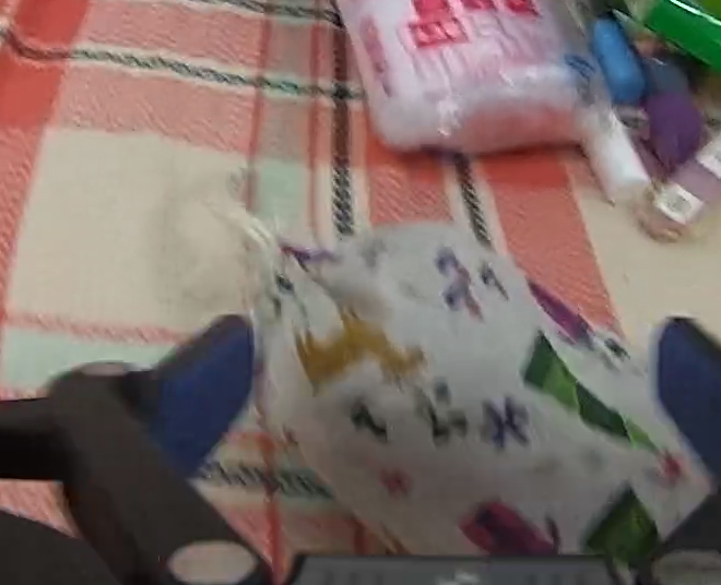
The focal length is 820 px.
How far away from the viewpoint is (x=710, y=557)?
0.064 meters

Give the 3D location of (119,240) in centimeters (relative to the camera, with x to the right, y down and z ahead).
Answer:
(-7.6, -1.5, 25.2)

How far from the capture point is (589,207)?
29.1cm

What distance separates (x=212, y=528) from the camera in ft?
0.238

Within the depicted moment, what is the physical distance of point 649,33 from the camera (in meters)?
0.324

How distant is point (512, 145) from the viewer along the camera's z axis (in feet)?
0.946

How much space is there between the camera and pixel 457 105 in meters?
0.260

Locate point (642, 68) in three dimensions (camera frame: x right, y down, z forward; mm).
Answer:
(118, -92, 318)

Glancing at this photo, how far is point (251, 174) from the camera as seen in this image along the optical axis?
10.88 inches

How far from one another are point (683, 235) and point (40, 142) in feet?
0.771

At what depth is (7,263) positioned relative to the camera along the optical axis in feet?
0.787

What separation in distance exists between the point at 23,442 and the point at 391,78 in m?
0.206

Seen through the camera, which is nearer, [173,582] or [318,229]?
[173,582]

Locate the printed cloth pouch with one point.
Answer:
(463, 398)

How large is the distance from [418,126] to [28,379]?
0.146 metres

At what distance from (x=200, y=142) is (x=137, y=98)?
3.2 centimetres
